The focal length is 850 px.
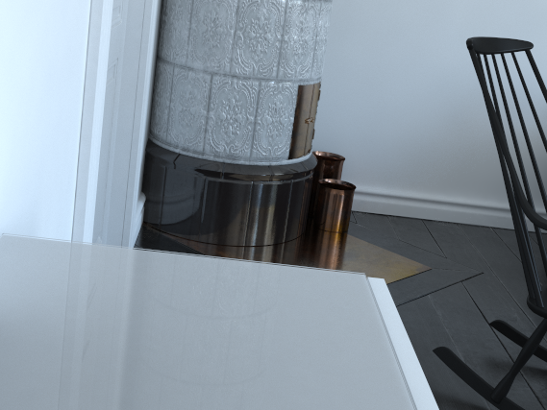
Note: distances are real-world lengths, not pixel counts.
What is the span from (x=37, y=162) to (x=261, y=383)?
28.3ft

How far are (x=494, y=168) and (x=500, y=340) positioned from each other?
54.6 inches

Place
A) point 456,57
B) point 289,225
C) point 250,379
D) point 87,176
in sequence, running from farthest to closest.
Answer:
point 250,379
point 456,57
point 289,225
point 87,176

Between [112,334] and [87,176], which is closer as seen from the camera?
[87,176]

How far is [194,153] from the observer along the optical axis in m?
3.34

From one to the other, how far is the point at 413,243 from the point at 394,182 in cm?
43

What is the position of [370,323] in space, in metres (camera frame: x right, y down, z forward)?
(1.11, 1.35, 9.81)

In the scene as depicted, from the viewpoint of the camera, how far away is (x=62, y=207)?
172 centimetres

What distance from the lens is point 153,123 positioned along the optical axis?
350 cm

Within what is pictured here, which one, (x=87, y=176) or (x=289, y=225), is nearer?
(x=87, y=176)

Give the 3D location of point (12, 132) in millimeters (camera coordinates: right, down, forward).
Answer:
(-380, -106, 1232)

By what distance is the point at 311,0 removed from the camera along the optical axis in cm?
325

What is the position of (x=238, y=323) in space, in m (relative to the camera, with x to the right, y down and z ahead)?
(-0.40, 1.38, 10.02)

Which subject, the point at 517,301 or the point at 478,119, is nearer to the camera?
the point at 517,301

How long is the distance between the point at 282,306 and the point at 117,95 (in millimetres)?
7433

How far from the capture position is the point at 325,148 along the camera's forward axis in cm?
403

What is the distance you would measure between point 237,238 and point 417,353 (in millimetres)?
980

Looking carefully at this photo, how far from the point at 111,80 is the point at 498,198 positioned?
224 cm

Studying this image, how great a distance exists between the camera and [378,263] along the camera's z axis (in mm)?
3441

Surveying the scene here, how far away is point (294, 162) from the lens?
346cm

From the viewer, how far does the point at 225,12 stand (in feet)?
10.4

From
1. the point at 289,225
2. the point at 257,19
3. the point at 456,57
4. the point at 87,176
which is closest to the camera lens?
the point at 87,176

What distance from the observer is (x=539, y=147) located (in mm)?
4063
